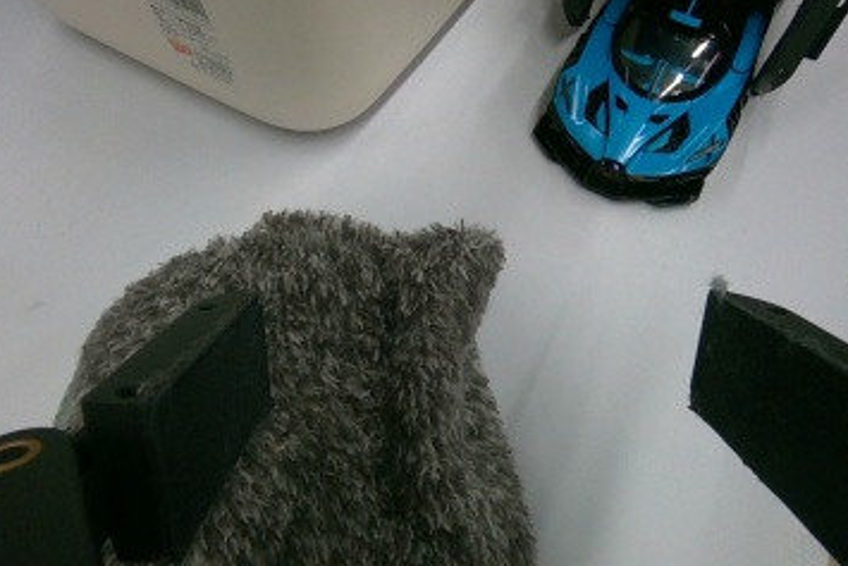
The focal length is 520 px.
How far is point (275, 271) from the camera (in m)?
0.138
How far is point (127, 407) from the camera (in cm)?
6.2
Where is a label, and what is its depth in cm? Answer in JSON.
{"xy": [189, 25], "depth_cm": 16.6}
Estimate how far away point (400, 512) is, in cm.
12.6
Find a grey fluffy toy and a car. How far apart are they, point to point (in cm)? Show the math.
Grey fluffy toy: pixel (373, 481), depth ≈ 13.1 cm
Car: pixel (648, 99), depth ≈ 19.1 cm
Offset in the image plane ≈ 15.1 cm
Depth offset = 19.1 - 13.1 = 6.0 cm
Straight-line distance = √(offset in the image plane² + depth offset²) = √(15.1² + 6.0²) = 16.2 cm
